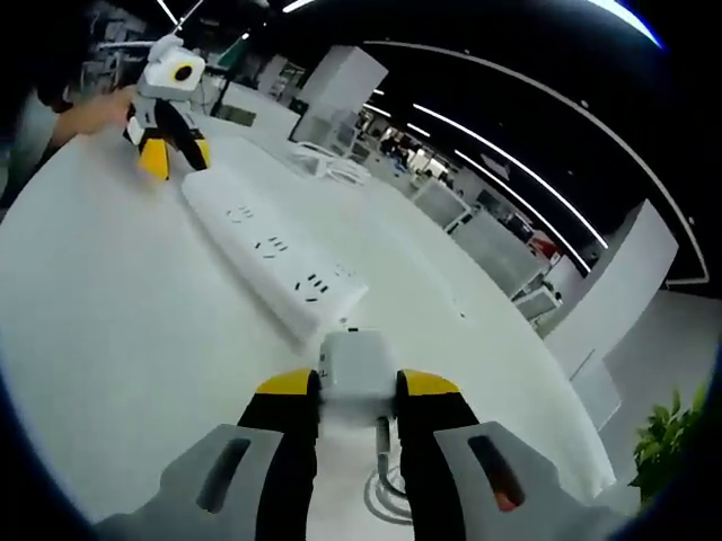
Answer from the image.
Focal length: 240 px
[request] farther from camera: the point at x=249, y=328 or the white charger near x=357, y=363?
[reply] The point at x=249, y=328.
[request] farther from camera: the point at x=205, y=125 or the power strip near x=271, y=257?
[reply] The point at x=205, y=125.
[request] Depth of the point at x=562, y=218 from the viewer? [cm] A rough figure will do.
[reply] 314 cm.
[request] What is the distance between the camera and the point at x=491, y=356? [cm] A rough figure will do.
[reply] 32 cm.
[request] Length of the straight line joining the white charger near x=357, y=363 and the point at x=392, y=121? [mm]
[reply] 5497 mm.
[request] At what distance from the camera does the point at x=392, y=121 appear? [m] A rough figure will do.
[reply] 4.46 m.
